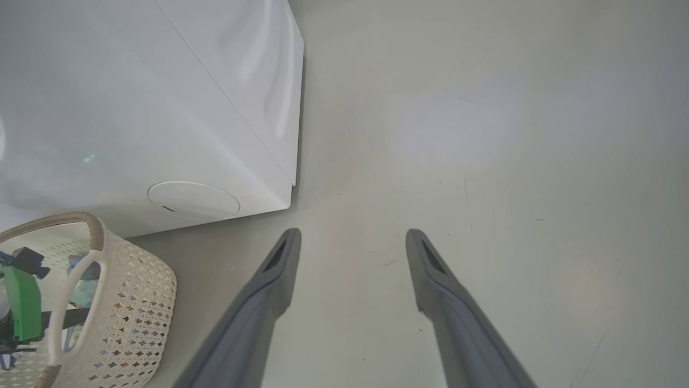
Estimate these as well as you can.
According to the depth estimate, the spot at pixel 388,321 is 27 centimetres from the camera.
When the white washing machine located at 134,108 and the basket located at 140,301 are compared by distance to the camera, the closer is the white washing machine.
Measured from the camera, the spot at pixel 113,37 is 16 centimetres away.
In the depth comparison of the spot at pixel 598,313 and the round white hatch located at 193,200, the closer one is the spot at pixel 598,313.
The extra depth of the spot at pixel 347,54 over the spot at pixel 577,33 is 14 centimetres.
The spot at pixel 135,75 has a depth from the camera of 18 centimetres.
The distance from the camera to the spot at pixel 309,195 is 39 centimetres.
